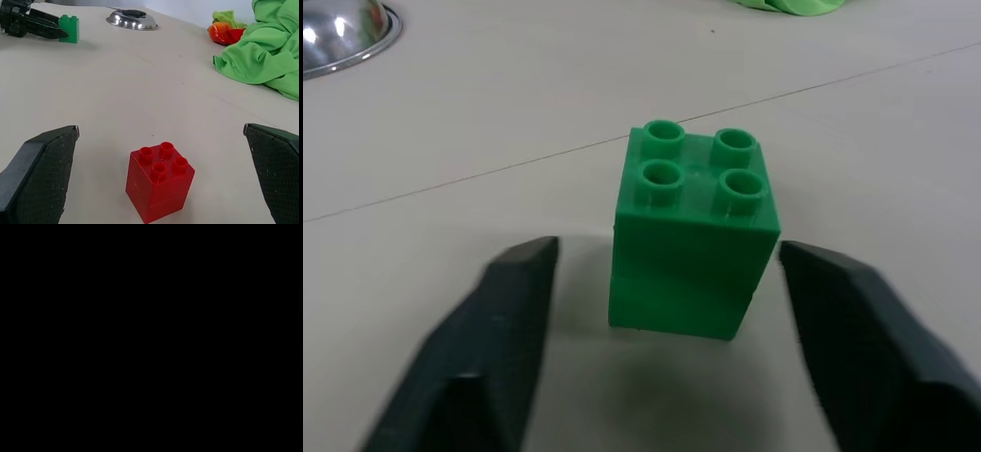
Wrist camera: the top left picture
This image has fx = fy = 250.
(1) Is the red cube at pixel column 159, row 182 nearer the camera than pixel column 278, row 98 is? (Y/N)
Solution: Y
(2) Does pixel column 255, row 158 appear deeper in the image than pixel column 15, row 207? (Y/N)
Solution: Y
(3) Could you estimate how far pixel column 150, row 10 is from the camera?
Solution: 86.0 centimetres, roughly.
